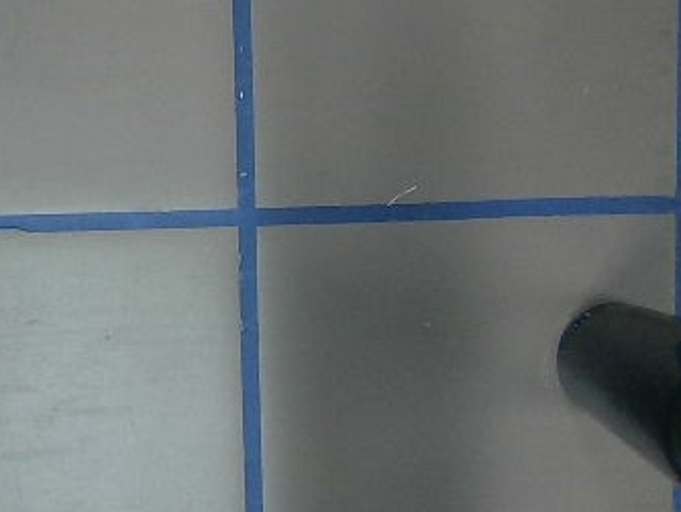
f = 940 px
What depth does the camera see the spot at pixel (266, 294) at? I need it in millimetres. Estimated at 521 millimetres.
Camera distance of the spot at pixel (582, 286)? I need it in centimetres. It's about 53.9 centimetres away.
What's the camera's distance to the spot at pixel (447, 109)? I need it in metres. The depth is 0.522 metres.
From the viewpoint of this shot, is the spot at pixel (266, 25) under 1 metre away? Yes
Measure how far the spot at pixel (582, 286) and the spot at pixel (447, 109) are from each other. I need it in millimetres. Straight line: 124 millimetres.
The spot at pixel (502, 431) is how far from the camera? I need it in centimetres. Depth: 54.2 centimetres.
